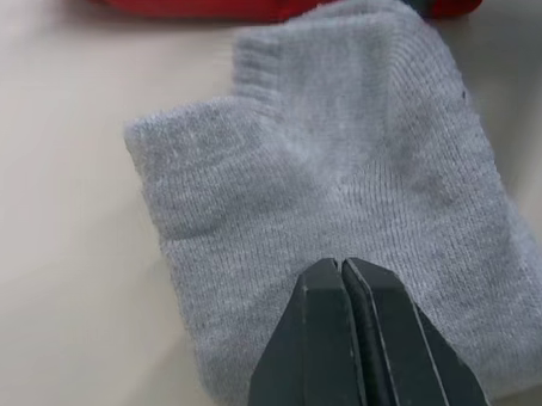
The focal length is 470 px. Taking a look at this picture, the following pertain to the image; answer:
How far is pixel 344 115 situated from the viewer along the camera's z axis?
128mm

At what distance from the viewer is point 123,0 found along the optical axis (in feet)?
0.82

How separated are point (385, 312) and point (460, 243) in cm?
4.7

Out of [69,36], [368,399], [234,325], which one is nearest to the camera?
[368,399]

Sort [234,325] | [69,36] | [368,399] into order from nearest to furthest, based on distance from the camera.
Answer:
[368,399], [234,325], [69,36]

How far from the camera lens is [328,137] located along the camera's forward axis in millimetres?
127

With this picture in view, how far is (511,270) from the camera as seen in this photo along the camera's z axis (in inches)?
4.08

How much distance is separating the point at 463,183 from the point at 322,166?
35 mm

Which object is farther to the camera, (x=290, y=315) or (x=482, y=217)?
(x=482, y=217)

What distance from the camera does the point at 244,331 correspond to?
10.1cm

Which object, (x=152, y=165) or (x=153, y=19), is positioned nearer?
(x=152, y=165)

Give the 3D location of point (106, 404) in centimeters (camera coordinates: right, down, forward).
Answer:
(-4.1, 5.0, 11.5)

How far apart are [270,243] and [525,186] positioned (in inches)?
4.18

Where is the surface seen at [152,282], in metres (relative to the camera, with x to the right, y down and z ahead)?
(-0.035, 0.024, 0.140)

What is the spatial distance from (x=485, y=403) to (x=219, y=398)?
6.1 cm

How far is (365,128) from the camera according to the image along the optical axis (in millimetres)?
125

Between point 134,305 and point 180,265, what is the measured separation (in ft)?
0.12

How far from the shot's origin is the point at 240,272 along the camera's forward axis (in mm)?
105

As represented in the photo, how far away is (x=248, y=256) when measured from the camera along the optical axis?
0.349 feet

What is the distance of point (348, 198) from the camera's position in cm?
11.7

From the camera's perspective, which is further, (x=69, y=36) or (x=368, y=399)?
(x=69, y=36)

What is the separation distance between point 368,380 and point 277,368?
1.3 centimetres

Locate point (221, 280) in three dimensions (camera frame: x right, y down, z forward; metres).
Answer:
(-0.011, 0.017, 0.105)
